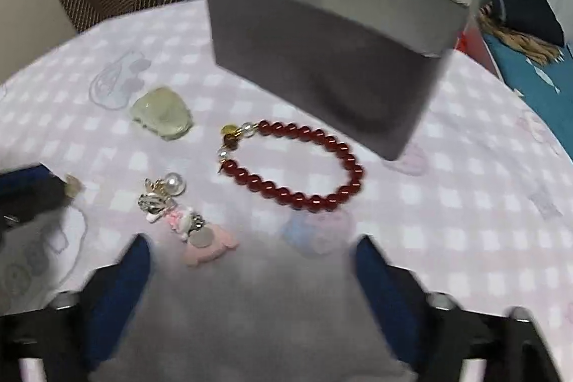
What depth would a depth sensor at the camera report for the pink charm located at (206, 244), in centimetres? about 13.1 centimeters
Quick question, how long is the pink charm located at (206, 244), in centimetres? about 2.2 centimeters
